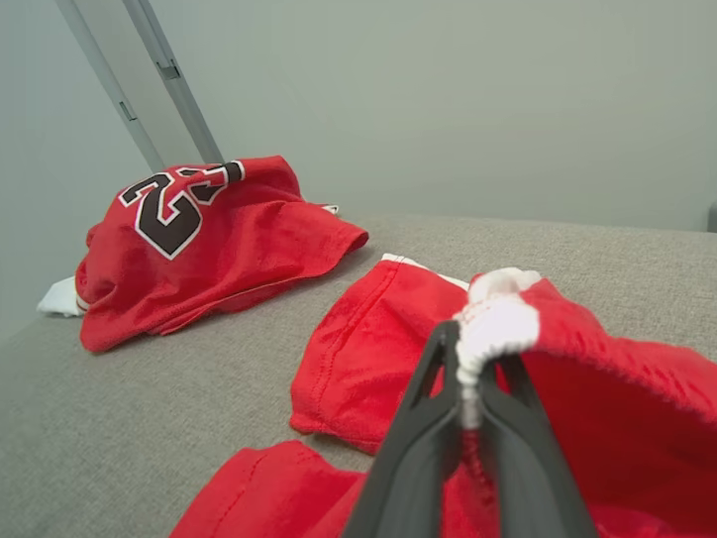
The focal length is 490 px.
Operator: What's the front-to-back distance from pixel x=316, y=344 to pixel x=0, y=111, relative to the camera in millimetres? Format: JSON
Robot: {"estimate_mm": 522}
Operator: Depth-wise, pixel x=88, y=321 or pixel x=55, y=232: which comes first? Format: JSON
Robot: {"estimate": "pixel x=88, y=321"}
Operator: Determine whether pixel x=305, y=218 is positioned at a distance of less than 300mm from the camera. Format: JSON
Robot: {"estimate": false}
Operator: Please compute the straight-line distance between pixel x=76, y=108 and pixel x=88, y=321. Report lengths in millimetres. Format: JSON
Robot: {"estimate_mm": 596}
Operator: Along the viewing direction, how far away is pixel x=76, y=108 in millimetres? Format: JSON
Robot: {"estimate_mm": 840}
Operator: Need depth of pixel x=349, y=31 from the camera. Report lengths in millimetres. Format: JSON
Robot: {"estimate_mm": 662}
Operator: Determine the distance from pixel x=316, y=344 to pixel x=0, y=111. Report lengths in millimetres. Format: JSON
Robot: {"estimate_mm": 746}
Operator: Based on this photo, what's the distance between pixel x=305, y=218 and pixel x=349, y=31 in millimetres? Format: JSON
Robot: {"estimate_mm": 406}
